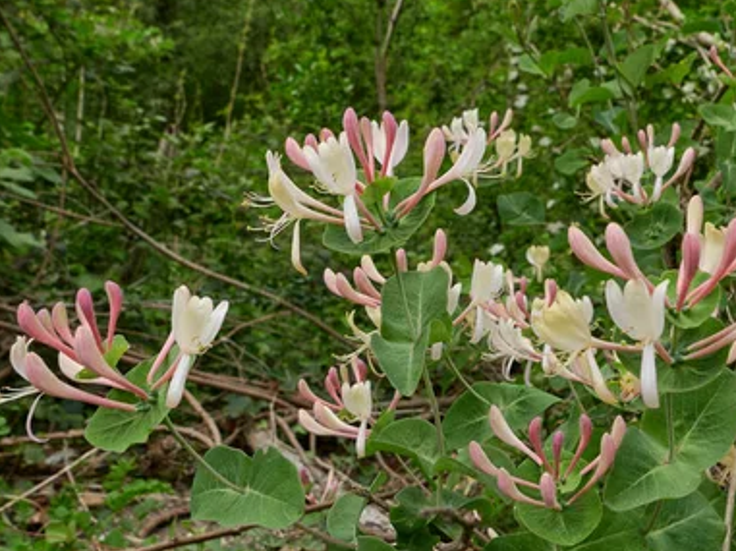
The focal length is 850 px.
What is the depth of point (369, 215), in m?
0.315
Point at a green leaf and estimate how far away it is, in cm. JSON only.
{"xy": [686, 449], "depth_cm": 28.5}
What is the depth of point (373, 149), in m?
0.327
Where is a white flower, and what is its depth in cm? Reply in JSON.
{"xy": [192, 335], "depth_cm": 30.8}
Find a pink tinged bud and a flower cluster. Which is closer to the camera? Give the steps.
Pink tinged bud: at (64, 389), depth ≈ 29.7 cm
Flower cluster: at (375, 173), depth ≈ 32.7 cm
Depths: 29.7 < 32.7
Answer: pink tinged bud
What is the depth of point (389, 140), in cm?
32.4
